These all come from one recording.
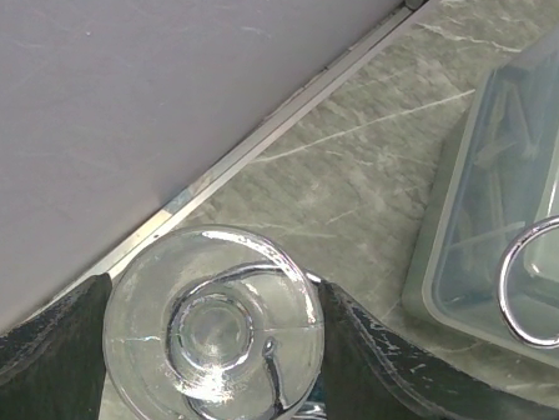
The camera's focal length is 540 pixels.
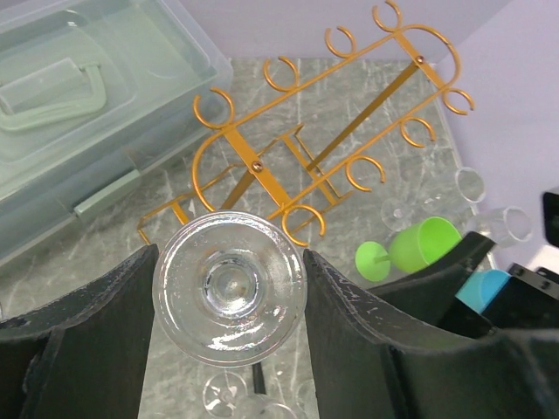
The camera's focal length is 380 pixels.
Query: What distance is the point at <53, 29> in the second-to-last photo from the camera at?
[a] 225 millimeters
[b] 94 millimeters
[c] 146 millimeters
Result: a
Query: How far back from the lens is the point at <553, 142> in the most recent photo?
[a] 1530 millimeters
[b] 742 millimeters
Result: b
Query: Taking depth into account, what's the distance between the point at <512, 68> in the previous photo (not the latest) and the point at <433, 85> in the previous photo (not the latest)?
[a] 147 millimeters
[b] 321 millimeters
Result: a
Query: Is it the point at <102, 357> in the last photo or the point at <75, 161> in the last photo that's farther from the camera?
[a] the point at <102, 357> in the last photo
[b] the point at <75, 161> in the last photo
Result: b
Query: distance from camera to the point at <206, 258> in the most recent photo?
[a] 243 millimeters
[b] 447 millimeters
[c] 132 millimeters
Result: c
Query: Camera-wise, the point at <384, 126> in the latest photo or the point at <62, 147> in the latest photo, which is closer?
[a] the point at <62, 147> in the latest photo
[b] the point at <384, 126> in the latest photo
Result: a
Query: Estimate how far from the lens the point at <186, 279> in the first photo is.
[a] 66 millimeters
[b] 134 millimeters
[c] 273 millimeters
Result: b
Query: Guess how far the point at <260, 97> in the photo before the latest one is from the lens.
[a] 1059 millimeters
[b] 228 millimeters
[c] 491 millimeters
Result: c
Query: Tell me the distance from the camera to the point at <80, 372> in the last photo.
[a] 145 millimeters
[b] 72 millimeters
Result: b
